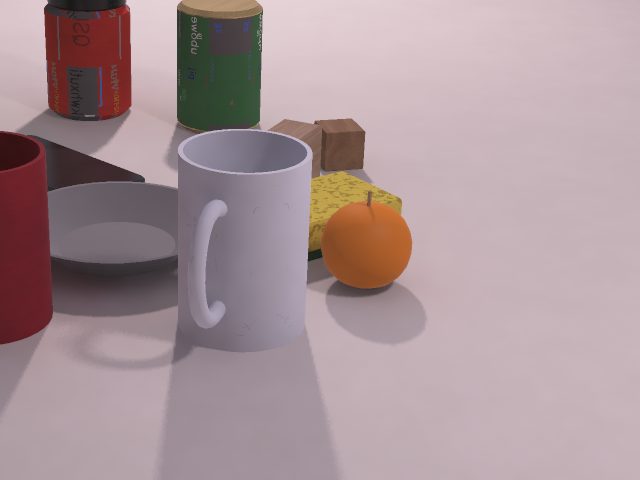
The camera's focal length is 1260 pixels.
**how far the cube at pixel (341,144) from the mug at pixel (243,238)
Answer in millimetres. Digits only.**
323

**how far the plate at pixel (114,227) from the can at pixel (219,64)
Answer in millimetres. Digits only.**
231

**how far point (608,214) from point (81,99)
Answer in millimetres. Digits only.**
465

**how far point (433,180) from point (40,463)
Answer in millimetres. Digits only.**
483

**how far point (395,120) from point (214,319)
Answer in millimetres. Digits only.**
485

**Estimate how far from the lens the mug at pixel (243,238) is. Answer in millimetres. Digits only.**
716

